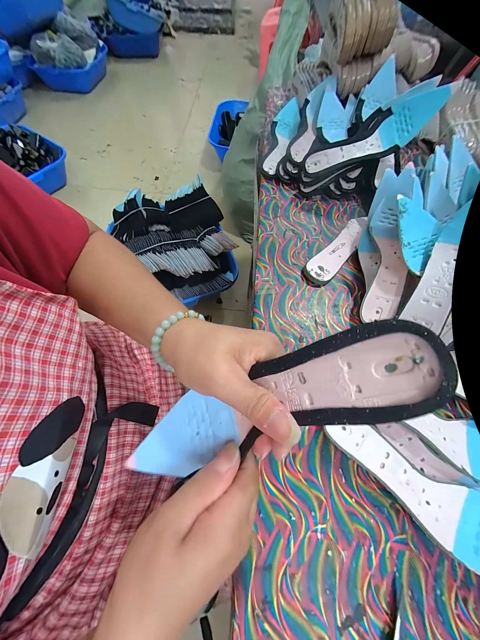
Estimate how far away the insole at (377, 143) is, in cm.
40.9
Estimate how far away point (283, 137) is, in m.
0.49
